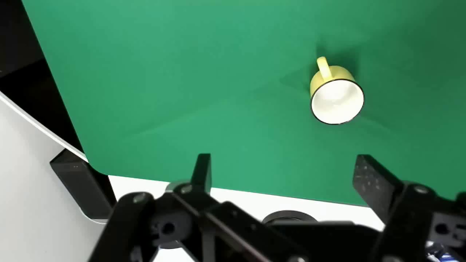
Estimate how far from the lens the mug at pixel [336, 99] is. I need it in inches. about 21.9 in
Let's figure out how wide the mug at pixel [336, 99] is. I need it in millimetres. about 105 mm
